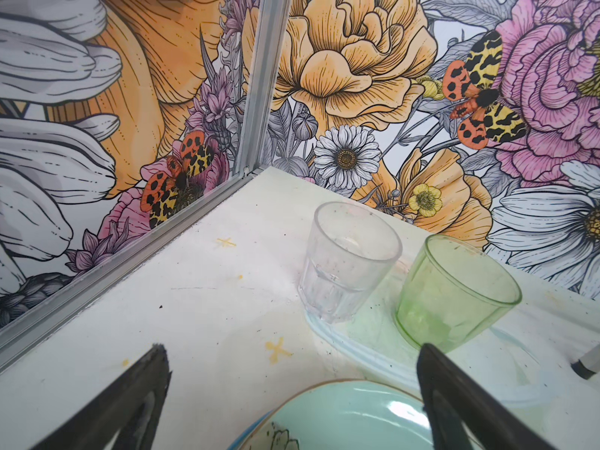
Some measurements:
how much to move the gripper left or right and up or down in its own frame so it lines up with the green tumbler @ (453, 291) right: 135 millimetres, then down: 59 millimetres
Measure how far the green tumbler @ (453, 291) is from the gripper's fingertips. around 177 millimetres
